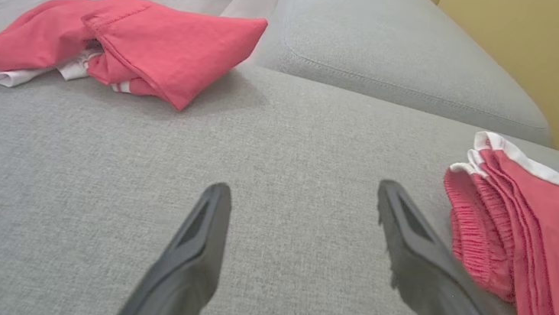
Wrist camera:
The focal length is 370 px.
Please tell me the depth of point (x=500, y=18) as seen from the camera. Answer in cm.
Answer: 101.5 cm
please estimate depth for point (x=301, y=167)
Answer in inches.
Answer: 11.3 in
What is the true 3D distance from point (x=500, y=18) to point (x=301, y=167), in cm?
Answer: 103.3 cm
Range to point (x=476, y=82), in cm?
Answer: 67.2 cm
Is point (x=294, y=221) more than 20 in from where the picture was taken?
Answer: no
